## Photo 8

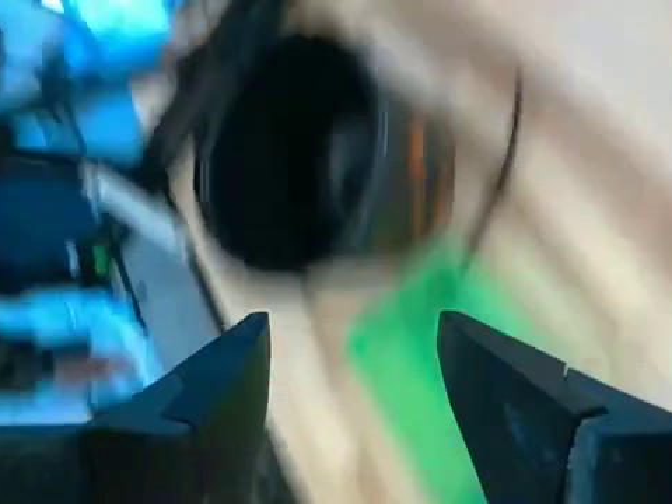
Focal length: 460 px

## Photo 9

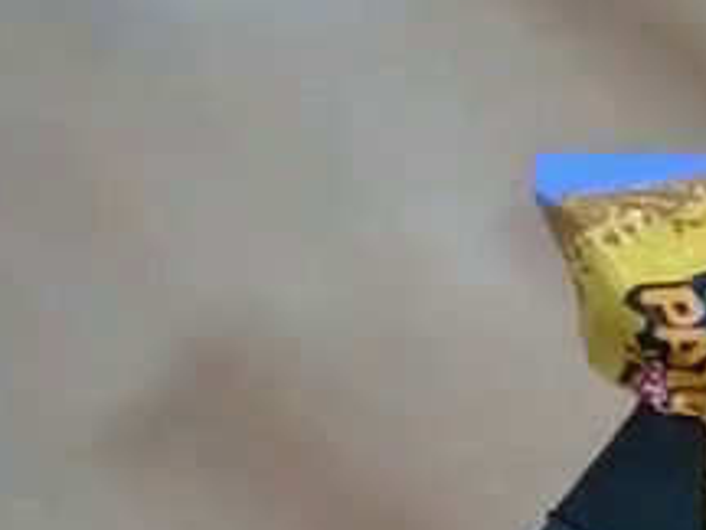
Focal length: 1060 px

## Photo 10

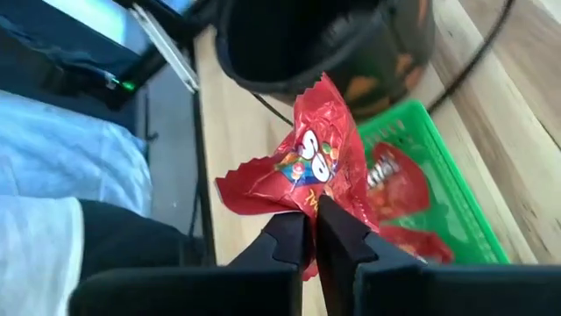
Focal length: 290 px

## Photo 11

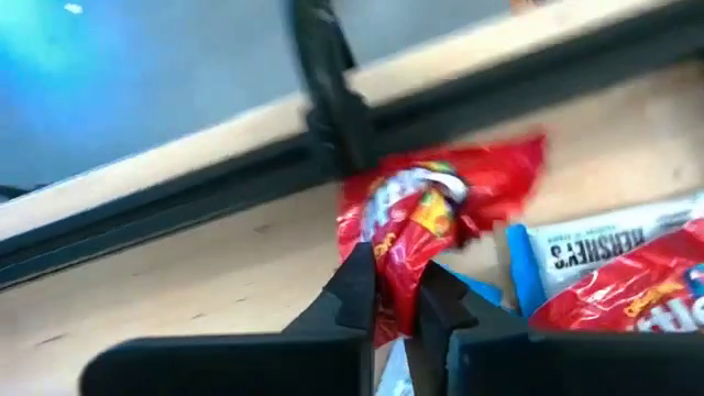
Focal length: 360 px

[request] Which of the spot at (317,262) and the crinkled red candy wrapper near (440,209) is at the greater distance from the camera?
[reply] The spot at (317,262).
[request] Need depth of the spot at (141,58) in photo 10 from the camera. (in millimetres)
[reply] 612 mm.
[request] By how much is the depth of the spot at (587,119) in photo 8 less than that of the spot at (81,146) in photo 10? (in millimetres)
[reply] 1576 mm.
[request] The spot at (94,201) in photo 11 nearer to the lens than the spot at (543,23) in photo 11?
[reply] No.
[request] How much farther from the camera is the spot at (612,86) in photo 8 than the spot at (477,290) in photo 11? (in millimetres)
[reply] 155 mm.
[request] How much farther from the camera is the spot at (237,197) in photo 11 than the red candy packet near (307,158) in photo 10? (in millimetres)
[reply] 52 mm.
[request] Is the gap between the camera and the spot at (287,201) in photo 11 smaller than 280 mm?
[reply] Yes.
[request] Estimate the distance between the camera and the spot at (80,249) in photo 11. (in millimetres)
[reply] 159 mm.
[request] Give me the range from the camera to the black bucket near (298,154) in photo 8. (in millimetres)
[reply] 410 mm.
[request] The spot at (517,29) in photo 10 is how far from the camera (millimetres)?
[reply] 237 mm.
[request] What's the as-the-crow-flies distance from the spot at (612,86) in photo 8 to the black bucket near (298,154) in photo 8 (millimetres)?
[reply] 240 mm.
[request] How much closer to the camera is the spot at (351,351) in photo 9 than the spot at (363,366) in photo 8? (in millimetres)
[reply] 151 mm.
